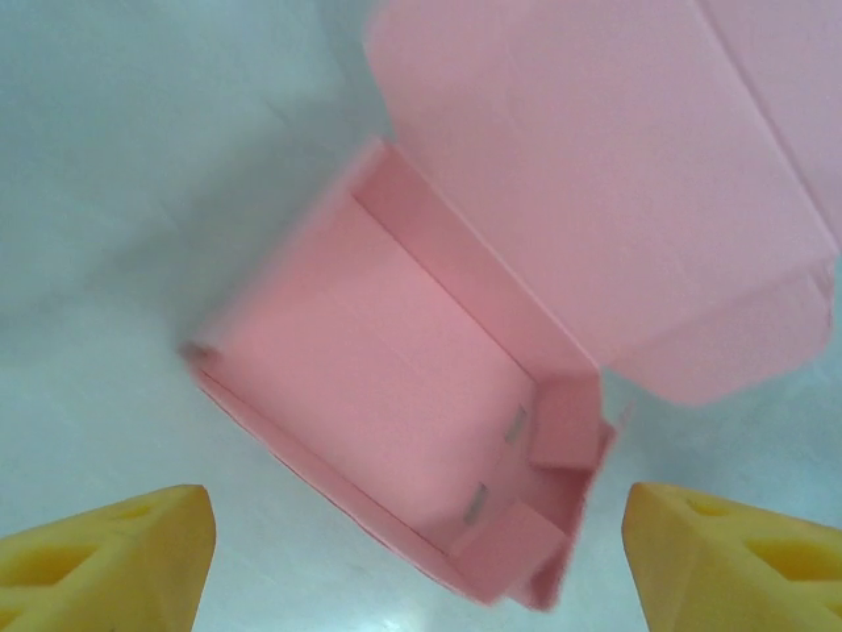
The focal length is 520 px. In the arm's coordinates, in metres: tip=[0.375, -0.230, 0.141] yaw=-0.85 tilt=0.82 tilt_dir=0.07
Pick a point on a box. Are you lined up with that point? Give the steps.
Box: pixel (395, 382)
Where the gripper would land if lowered vertically: (237, 458)
Error right in the picture ~ 0.068 m
Error up in the picture ~ 0.030 m
Picture right, in the arm's axes = (cos(yaw), sin(yaw)) = (cos(-0.85), sin(-0.85)) = (0.660, -0.751)
Picture up, in the arm's axes = (-sin(yaw), cos(yaw)) = (0.751, 0.660)
Move = error right * picture right + error up * picture up = 0.068 * (0.660, -0.751) + 0.030 * (0.751, 0.660) = (0.067, -0.031) m
Goal = tip + move = (0.375, -0.230) + (0.067, -0.031) = (0.442, -0.261) m
Distance to move = sqrt(0.067**2 + (-0.031)**2) = 0.074 m
Lined up (within 0.02 m)? 0.074 >= 0.02, so no
